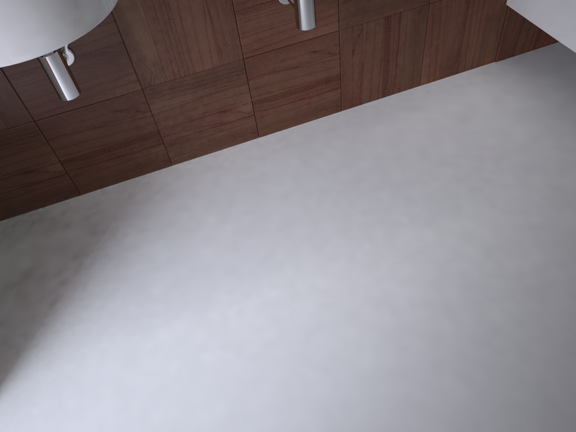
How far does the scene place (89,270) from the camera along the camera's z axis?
57.7 inches

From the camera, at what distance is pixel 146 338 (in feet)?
4.28

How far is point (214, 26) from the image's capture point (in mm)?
1411

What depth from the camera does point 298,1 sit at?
49.4 inches

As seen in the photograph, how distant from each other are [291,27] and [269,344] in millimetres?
924

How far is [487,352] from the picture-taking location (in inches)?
46.6

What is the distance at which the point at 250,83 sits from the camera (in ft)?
5.21

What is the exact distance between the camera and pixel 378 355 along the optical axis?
1208 mm

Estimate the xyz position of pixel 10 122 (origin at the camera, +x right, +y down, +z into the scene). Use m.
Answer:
(-0.78, -0.26, 1.40)

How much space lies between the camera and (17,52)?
88 cm

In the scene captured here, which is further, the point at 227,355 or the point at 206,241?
the point at 206,241

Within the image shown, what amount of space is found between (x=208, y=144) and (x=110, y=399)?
0.86 m

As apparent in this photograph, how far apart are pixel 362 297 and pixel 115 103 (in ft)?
2.98

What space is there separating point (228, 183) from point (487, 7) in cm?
106

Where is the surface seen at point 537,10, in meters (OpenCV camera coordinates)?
(0.79, -0.65, 1.58)

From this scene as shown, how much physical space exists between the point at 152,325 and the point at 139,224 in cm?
37

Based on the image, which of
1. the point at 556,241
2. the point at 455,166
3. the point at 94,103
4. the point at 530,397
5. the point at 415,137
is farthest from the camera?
the point at 415,137

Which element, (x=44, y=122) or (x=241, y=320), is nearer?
(x=241, y=320)

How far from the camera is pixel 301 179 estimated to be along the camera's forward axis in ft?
5.28

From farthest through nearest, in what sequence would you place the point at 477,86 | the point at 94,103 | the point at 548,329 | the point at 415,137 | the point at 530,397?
the point at 477,86, the point at 415,137, the point at 94,103, the point at 548,329, the point at 530,397

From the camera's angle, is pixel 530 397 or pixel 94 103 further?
pixel 94 103

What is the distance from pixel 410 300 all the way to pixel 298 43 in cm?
84

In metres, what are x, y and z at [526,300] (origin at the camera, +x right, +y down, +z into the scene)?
(0.60, 0.21, 1.26)
